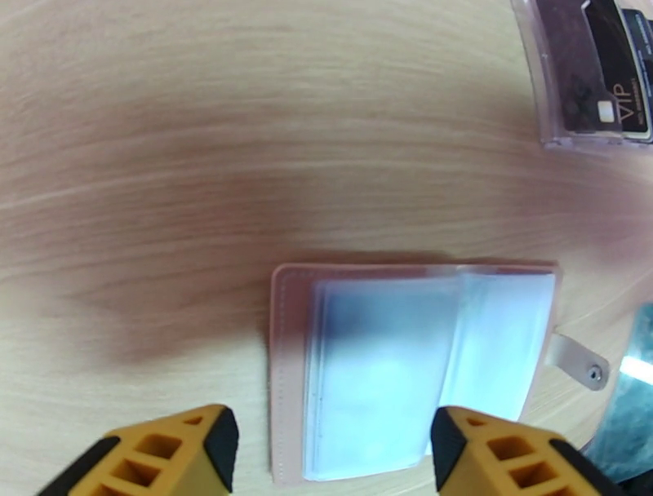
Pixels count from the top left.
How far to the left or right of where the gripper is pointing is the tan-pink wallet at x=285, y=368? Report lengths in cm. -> 1.9 cm to the left
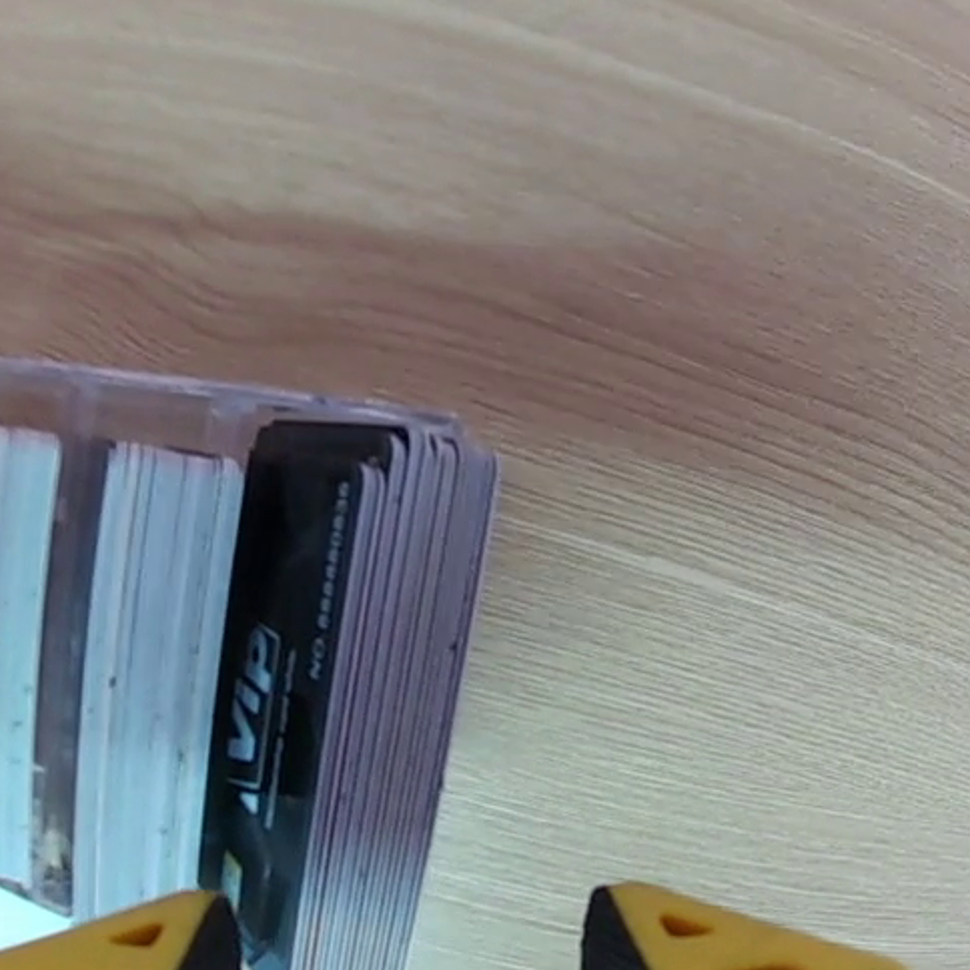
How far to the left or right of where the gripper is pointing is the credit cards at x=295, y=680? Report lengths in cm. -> 1.6 cm to the left
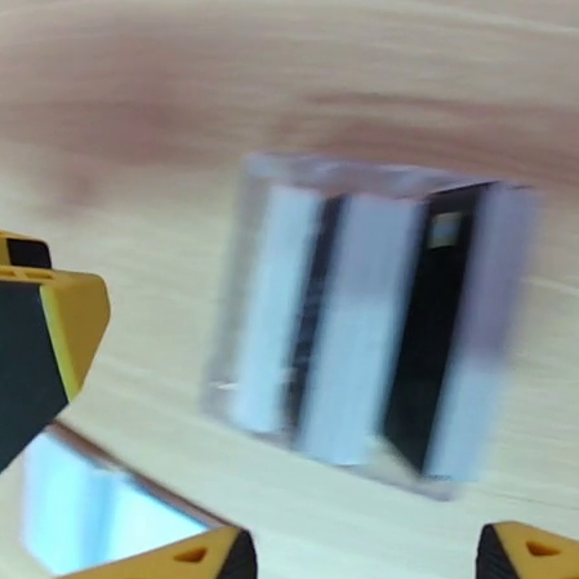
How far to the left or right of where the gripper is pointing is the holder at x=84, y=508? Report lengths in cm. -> 16.1 cm to the left
